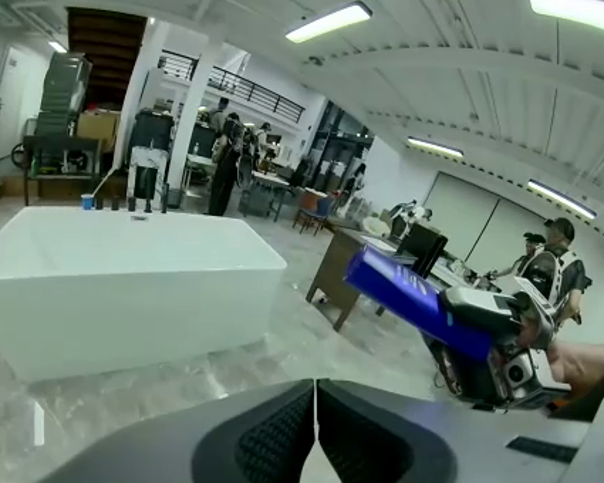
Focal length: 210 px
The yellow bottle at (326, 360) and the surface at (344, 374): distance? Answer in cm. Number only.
not in the image

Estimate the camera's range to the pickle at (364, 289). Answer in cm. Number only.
not visible

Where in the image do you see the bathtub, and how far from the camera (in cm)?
(130, 283), 68 centimeters

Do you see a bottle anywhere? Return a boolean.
true

